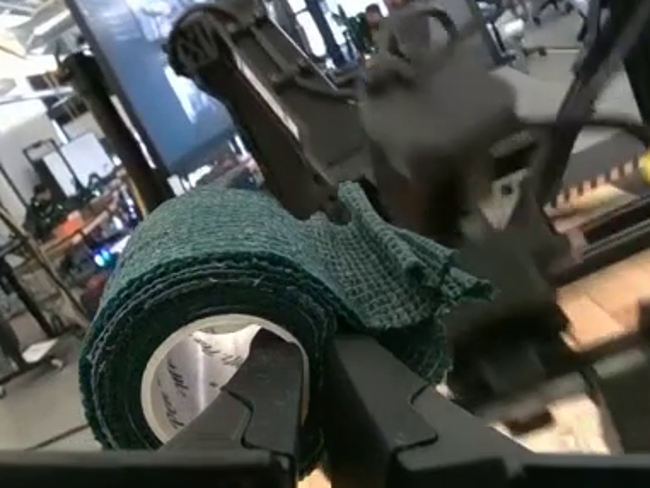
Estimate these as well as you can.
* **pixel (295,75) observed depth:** 414 mm
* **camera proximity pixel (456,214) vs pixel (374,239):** pixel (374,239)
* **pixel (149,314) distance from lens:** 96 mm
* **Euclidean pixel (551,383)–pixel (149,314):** 203 mm
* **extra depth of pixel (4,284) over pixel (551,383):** 3823 mm
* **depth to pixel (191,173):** 978 mm
